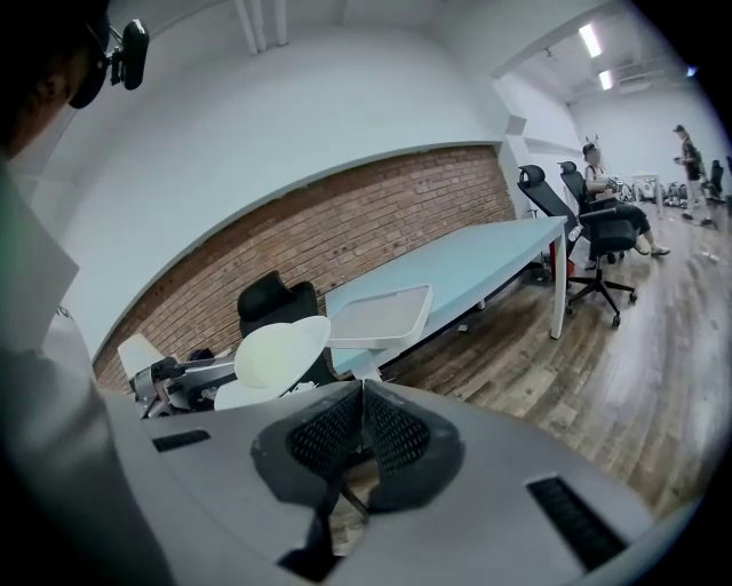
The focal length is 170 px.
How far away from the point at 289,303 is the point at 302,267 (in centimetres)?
34.1

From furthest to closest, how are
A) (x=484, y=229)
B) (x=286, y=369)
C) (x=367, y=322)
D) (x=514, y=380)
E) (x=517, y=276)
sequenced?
(x=517, y=276) → (x=484, y=229) → (x=514, y=380) → (x=367, y=322) → (x=286, y=369)

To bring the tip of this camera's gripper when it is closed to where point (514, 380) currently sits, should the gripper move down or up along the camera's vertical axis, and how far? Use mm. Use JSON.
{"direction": "down", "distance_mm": 430}

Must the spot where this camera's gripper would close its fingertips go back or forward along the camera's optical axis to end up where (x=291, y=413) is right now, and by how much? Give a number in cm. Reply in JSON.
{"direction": "back", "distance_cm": 4.3}

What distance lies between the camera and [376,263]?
3.902 feet

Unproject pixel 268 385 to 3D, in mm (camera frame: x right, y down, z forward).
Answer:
(-97, 89, 149)

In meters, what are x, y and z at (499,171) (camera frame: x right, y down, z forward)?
(1.418, -1.322, 1.316)

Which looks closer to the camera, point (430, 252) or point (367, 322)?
point (367, 322)

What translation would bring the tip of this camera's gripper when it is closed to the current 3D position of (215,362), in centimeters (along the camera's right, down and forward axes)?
(-17.6, 2.8, 5.8)

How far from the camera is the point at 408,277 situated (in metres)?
0.689

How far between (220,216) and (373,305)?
3.319ft

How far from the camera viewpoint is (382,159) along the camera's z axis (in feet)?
3.443

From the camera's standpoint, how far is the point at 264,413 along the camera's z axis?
0.199ft

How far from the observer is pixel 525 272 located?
1.521 m

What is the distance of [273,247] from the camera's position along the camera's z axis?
3.297 ft

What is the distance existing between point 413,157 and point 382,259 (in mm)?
854

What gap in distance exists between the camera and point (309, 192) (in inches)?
38.95

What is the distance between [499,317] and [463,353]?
48.2 cm

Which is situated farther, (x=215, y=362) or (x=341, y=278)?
(x=341, y=278)

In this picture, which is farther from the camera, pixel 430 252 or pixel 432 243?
pixel 432 243

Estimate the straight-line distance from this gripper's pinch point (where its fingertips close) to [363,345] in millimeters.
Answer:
264

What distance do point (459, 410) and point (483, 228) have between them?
1.265 metres

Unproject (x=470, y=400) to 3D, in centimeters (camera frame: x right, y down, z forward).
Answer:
(59.6, 58.9, 80.2)

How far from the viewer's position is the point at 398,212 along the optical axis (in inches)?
45.61

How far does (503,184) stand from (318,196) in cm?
189.3

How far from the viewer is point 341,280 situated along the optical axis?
1.153 m

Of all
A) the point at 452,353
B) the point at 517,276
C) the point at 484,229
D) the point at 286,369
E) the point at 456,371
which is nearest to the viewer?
the point at 286,369
